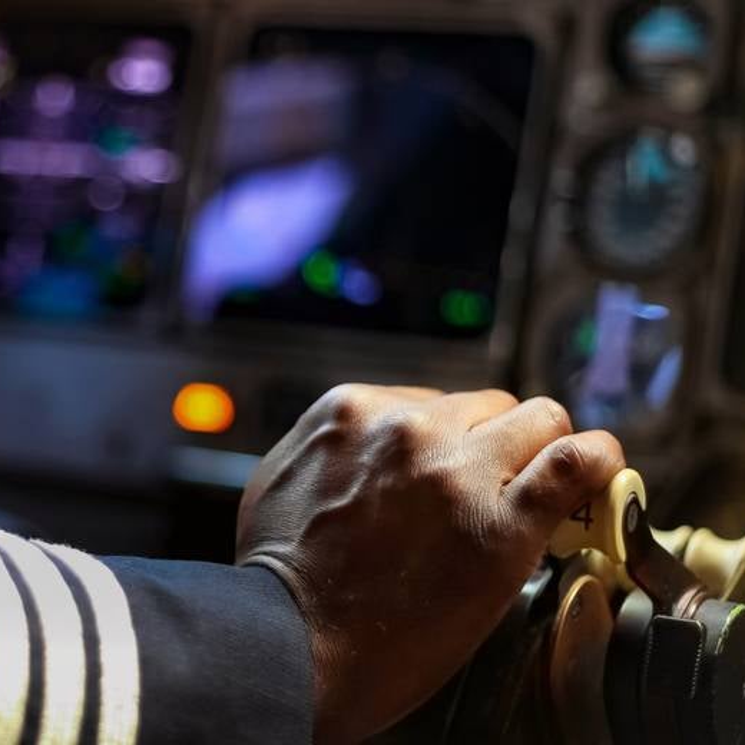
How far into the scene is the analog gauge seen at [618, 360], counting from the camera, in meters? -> 1.318 m
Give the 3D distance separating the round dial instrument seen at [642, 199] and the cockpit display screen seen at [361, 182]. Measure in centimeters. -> 16.0 cm
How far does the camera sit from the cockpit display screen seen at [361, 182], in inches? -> 55.0 in
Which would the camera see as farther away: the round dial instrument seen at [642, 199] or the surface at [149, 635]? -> the round dial instrument seen at [642, 199]
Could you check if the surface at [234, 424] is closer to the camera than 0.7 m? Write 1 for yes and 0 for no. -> 0
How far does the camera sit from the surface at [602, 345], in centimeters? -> 132.3 cm
